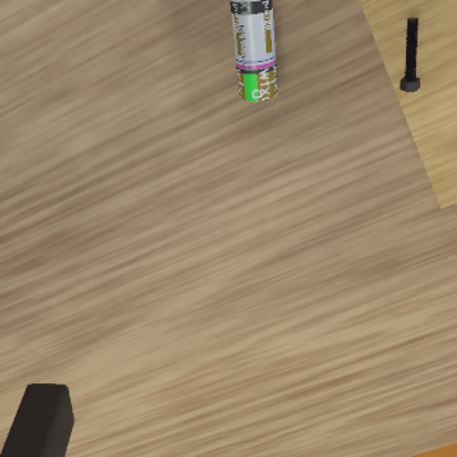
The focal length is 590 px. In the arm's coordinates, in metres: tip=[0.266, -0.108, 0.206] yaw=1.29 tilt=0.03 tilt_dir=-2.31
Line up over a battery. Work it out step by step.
Battery: at (252, 24)
Going straight down, the gripper lands at: (267, 37)
Gap right in the picture ≈ -0.008 m
Gap up in the picture ≈ 0.006 m
Picture right, in the arm's axes = (cos(yaw), sin(yaw)) = (cos(1.29), sin(1.29)) = (0.277, 0.961)
Picture up, in the arm's axes = (-sin(yaw), cos(yaw)) = (-0.961, 0.277)
Move = gap right * picture right + gap up * picture up = -0.008 * (0.277, 0.961) + 0.006 * (-0.961, 0.277) = (-0.008, -0.006) m
Target = tip + move = (0.266, -0.108) + (-0.008, -0.006) = (0.258, -0.114) m
Length of the move = sqrt((-0.008)^2 + (-0.006)^2) = 0.010 m
Lined up before moving (within 0.02 m)? 0.010 < 0.02, so yes
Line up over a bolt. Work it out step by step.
Bolt: at (411, 57)
Going straight down, the gripper lands at: (267, 37)
Gap right in the picture ≈ 0.076 m
Gap up in the picture ≈ -0.011 m
Picture right, in the arm's axes = (cos(yaw), sin(yaw)) = (cos(1.29), sin(1.29)) = (0.277, 0.961)
Picture up, in the arm's axes = (-sin(yaw), cos(yaw)) = (-0.961, 0.277)
Move = gap right * picture right + gap up * picture up = 0.076 * (0.277, 0.961) + (-0.011) * (-0.961, 0.277) = (0.032, 0.070) m
Target = tip + move = (0.266, -0.108) + (0.032, 0.070) = (0.298, -0.038) m
Length of the move = sqrt(0.032^2 + 0.070^2) = 0.077 m
Lined up before moving (within 0.02 m)? 0.077 >= 0.02, so no
